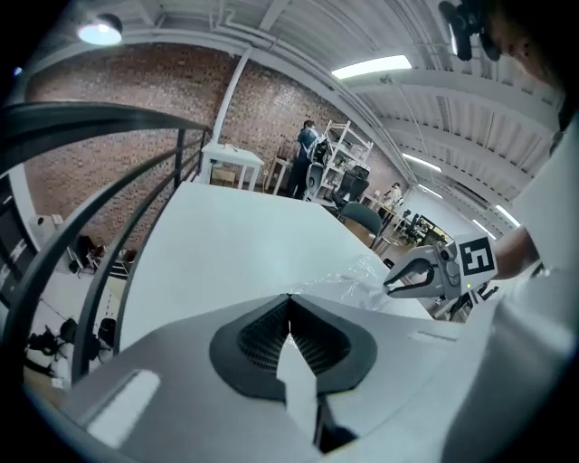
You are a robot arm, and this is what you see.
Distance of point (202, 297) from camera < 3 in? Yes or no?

no

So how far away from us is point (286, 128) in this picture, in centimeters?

241.1 cm

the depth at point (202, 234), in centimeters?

23.8 cm

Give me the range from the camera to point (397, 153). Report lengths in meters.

3.458 m

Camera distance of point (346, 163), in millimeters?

2918 mm

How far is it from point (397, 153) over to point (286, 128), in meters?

3.757 m

